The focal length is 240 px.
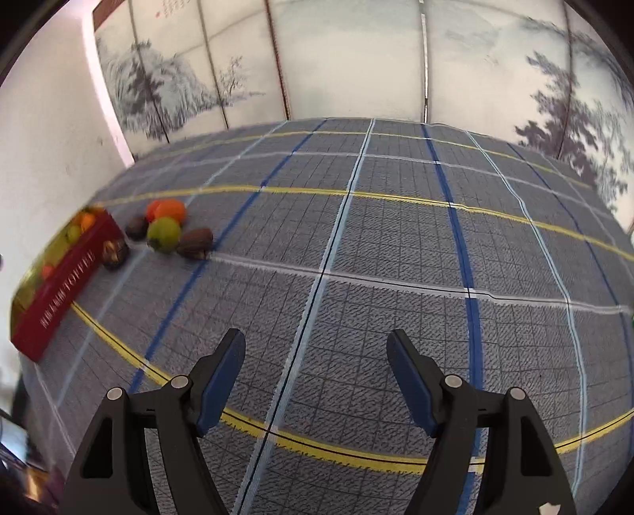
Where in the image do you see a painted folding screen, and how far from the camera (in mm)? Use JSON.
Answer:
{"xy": [337, 60], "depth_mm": 576}

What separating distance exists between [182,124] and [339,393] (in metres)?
1.55

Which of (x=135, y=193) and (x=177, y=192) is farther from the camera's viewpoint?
(x=135, y=193)

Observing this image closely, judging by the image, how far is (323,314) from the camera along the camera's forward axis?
0.15m

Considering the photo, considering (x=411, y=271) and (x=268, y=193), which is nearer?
(x=411, y=271)

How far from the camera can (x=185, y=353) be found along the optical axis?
140 millimetres

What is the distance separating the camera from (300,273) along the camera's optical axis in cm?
17.5

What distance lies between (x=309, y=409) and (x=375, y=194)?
0.20 m

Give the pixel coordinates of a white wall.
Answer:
[48,139]

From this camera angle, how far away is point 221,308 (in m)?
0.16

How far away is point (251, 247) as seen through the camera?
202mm

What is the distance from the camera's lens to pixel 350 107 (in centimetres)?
70.3

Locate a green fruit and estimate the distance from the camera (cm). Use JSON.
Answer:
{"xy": [163, 234], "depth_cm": 19.7}

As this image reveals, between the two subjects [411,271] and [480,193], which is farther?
[480,193]

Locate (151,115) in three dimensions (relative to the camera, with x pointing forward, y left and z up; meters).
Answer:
(1.046, 1.034, 0.973)

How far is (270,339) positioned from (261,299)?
0.106 ft

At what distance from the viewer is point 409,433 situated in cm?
9.5

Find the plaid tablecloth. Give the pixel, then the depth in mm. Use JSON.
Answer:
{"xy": [396, 277], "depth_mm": 162}

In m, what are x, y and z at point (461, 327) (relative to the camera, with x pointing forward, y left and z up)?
(0.128, -0.090, -0.036)

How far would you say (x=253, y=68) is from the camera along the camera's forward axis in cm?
69.8

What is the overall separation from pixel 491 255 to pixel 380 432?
159 mm
